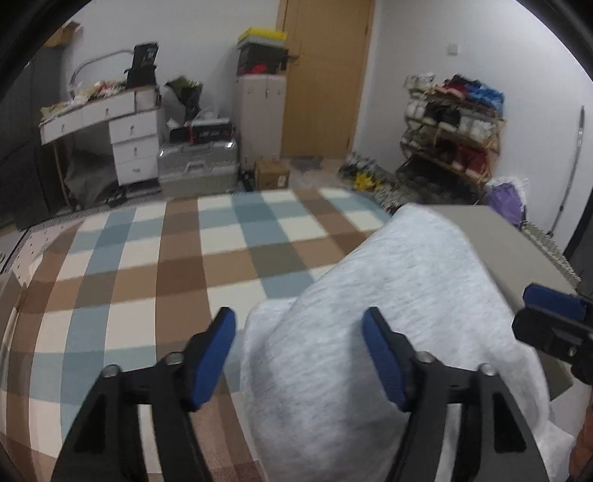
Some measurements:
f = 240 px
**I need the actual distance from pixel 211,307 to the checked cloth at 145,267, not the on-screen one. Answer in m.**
0.12 m

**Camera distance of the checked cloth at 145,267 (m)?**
0.26 m

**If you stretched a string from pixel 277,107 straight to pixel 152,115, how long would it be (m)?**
0.80 m

